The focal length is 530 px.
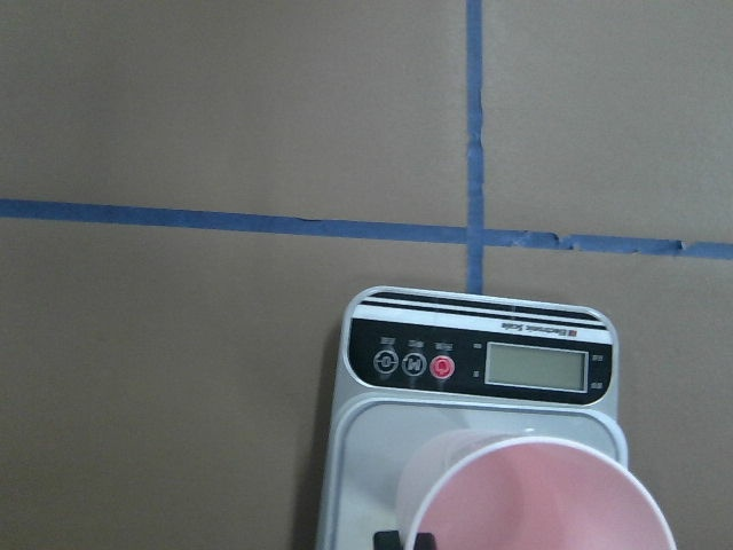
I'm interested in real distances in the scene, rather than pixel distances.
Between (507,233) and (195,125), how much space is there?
18.5 centimetres

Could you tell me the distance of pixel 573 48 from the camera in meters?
0.32

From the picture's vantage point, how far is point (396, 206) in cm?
29.9

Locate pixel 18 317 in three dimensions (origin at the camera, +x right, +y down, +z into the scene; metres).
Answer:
(-0.180, 0.021, 0.275)

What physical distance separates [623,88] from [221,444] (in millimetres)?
309

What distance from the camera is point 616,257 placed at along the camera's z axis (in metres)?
0.31

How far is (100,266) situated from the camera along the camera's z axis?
11.07 inches

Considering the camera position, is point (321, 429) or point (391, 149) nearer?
point (321, 429)

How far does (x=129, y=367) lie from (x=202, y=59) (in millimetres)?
175

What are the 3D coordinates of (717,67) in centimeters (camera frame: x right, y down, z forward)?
(22.0, -13.3, 33.2)

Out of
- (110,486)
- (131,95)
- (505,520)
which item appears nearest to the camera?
(505,520)

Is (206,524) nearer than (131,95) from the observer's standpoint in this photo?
Yes

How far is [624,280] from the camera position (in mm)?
306

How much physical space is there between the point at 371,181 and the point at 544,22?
14.9cm

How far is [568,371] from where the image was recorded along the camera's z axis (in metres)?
0.27

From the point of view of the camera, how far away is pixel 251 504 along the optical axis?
0.27 meters

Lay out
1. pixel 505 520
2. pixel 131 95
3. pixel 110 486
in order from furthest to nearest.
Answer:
pixel 131 95
pixel 110 486
pixel 505 520

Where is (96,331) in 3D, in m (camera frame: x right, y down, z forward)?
(-0.140, 0.028, 0.276)

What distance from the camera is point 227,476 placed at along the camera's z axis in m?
0.27

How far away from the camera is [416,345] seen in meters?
0.27

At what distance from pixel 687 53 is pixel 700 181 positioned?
3.29 inches

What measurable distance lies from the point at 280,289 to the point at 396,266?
0.07 m
